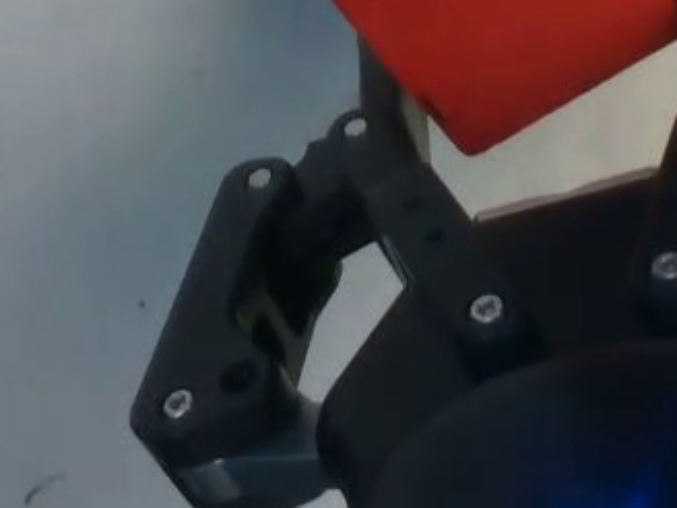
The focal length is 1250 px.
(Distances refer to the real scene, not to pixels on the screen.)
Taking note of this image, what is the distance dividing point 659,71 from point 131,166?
0.14m

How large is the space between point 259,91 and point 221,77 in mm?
10

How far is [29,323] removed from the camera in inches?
13.94

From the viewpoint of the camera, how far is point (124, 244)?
34.3 cm

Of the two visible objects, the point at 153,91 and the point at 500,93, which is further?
the point at 153,91

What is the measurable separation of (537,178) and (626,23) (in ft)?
0.47

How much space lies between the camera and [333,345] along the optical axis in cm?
36.5

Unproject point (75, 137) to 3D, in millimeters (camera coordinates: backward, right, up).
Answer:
(-324, -67, 30)

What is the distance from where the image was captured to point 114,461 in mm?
382

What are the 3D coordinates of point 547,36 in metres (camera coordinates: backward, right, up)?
(-0.198, 0.034, 0.035)

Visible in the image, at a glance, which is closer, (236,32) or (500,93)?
(500,93)

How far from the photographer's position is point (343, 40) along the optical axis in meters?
0.32

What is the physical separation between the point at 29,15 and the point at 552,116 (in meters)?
0.14

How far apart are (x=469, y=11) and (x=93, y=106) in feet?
0.49

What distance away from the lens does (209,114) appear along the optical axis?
323mm

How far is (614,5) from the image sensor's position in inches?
7.67

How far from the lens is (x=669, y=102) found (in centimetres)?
33.1

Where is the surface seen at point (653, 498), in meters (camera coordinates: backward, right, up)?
(-0.108, 0.027, -0.021)

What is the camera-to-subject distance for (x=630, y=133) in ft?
1.10

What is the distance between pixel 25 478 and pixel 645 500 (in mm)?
303
